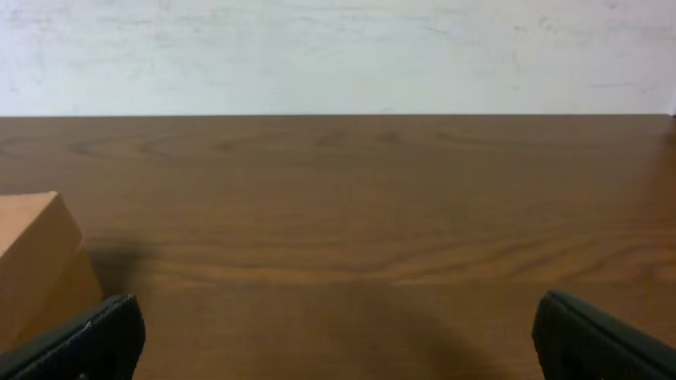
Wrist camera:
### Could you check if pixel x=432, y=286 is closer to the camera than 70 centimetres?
Yes.

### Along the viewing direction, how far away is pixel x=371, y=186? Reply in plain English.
It's roughly 44.1 centimetres from the lens.

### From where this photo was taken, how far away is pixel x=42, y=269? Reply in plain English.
Its depth is about 22.9 centimetres.

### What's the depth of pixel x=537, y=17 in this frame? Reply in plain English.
Its depth is about 54.4 centimetres.

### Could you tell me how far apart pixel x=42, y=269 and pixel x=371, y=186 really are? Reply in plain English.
I get 30.6 centimetres.

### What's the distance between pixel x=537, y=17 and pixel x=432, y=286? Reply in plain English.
~43.8 centimetres

